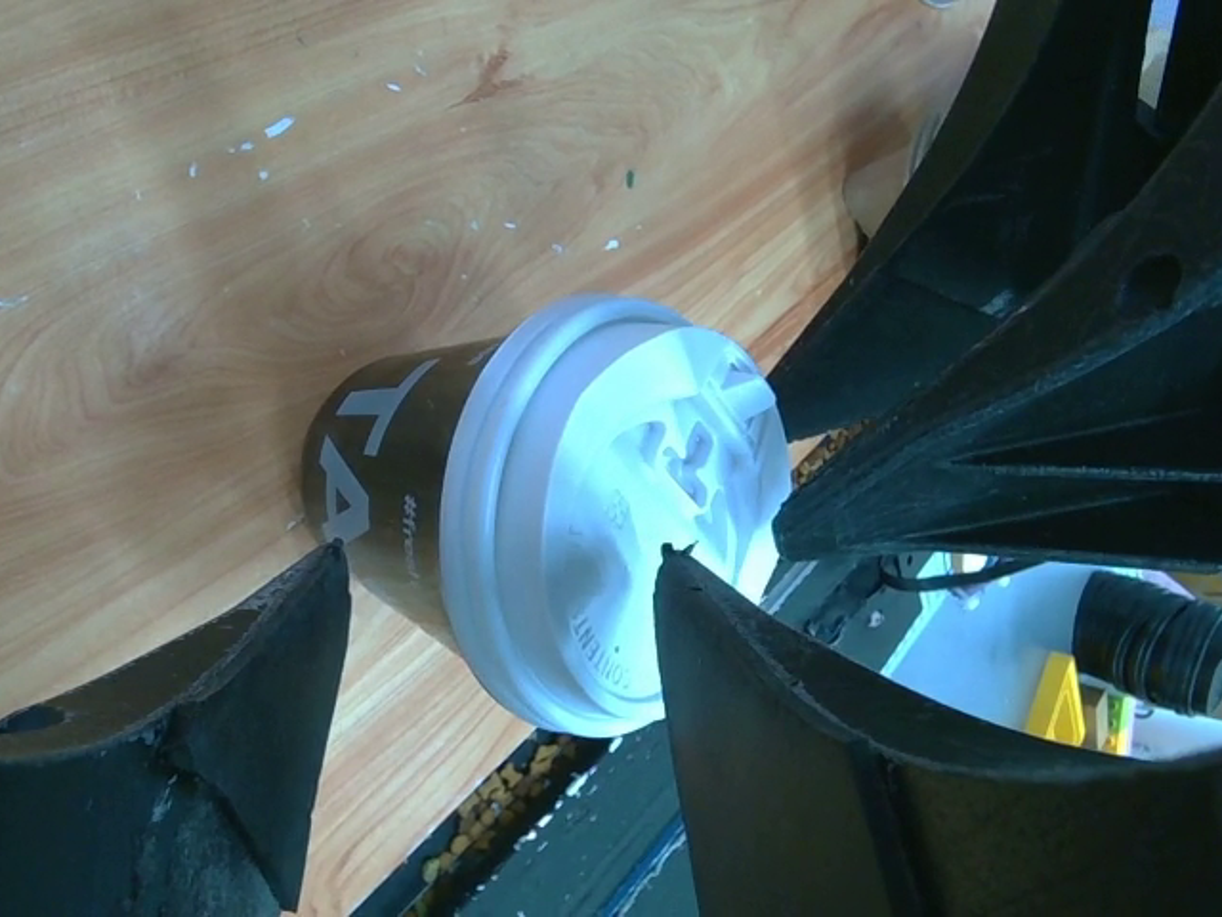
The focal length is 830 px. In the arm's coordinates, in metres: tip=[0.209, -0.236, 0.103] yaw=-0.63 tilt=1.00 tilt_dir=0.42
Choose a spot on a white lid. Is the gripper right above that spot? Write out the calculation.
White lid: pixel (621, 440)
Going straight down, the gripper lands at: (501, 563)
Gap right in the picture ≈ 0.019 m
Gap up in the picture ≈ 0.022 m
Picture right, in the arm's axes = (cos(yaw), sin(yaw)) = (cos(-0.63), sin(-0.63)) = (0.808, -0.589)
Picture up, in the arm's axes = (-sin(yaw), cos(yaw)) = (0.589, 0.808)
Move = gap right × picture right + gap up × picture up = 0.019 × (0.808, -0.589) + 0.022 × (0.589, 0.808) = (0.028, 0.007) m
Target = tip + move = (0.209, -0.236) + (0.028, 0.007) = (0.237, -0.229) m
Distance to move = √(0.028² + 0.007²) = 0.029 m
Lined up (within 0.02 m)? 0.029 ≥ 0.02, so no
